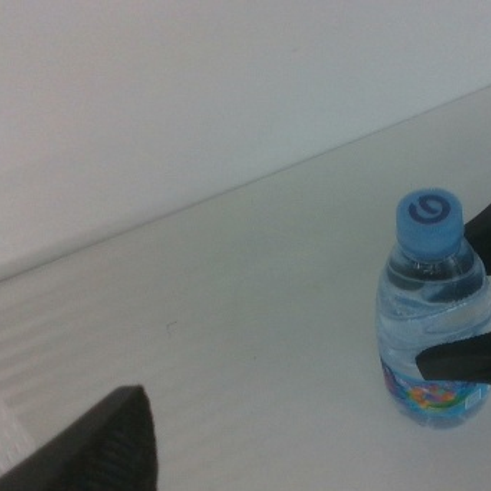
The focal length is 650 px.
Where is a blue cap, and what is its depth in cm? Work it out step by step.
Position in the image: (428, 216)
Opposite edges: (429, 190), (429, 260)
Size in the image = 260 - 190 = 70 px
True size ~ 3.3 cm
Depth = focal length * true size / size in the image = 650 * 3.3 / 70 = 30.6 cm
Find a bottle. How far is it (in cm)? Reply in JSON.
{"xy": [434, 310], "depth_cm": 32.2}
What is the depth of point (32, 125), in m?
0.482
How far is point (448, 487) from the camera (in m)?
0.391
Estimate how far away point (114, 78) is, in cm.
48.5
